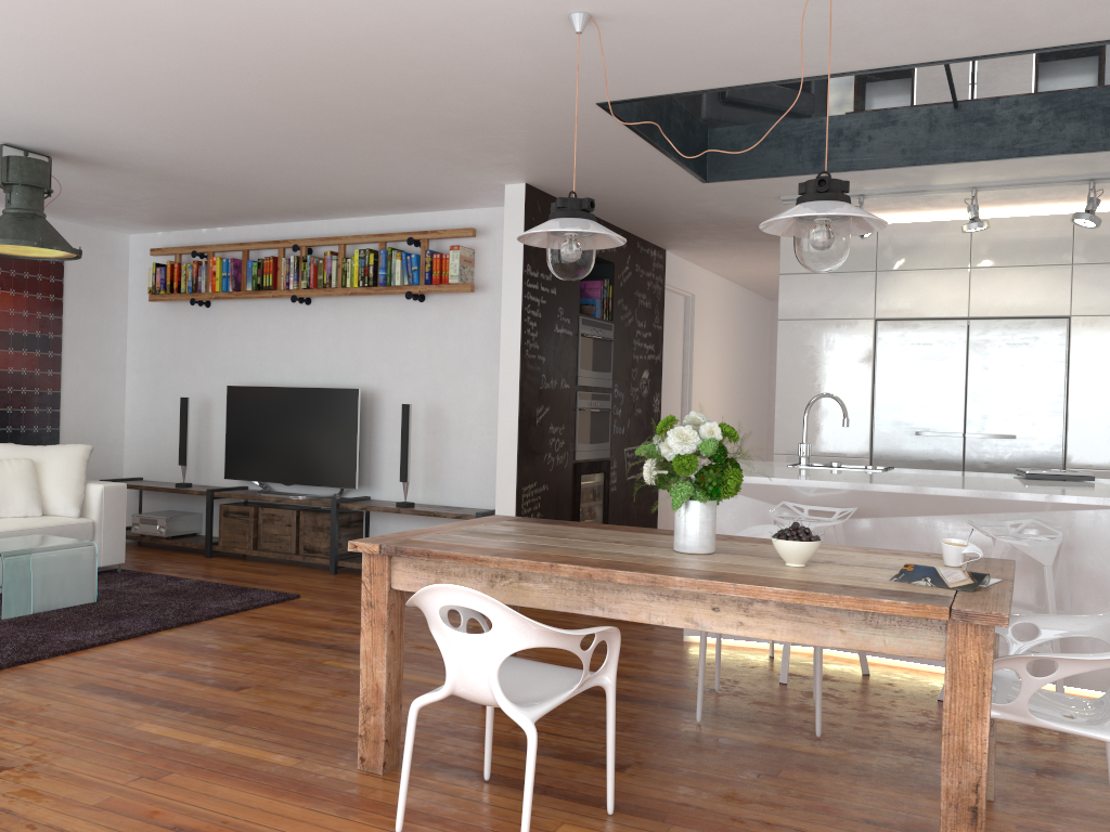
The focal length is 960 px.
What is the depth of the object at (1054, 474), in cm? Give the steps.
Edges: (1014, 474), (1095, 476)
Physical span ≈ 39.4 cm
Span in pixels = √((1095 − 1014)² + (476 − 474)²) = 81 px
Depth = focal length × physical span ÷ span in pixels = 960 × 39.4 ÷ 81 = 467.0 cm
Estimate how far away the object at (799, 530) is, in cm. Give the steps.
Edges: (772, 535), (820, 537)
Physical span ≈ 14.2 cm
Span in pixels = √((820 − 772)² + (537 − 535)²) = 48 px
Depth = focal length × physical span ÷ span in pixels = 960 × 14.2 ÷ 48 = 284.0 cm
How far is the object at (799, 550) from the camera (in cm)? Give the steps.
Edges: (771, 541), (820, 543)
Physical span ≈ 14.4 cm
Span in pixels = √((820 − 771)² + (543 − 541)²) = 49 px
Depth = focal length × physical span ÷ span in pixels = 960 × 14.4 ÷ 49 = 282.1 cm
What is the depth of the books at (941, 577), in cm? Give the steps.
Edges: (899, 570), (996, 583)
Physical span ≈ 26.8 cm
Span in pixels = √((996 − 899)² + (583 − 570)²) = 98 px
Depth = focal length × physical span ÷ span in pixels = 960 × 26.8 ÷ 98 = 262.5 cm
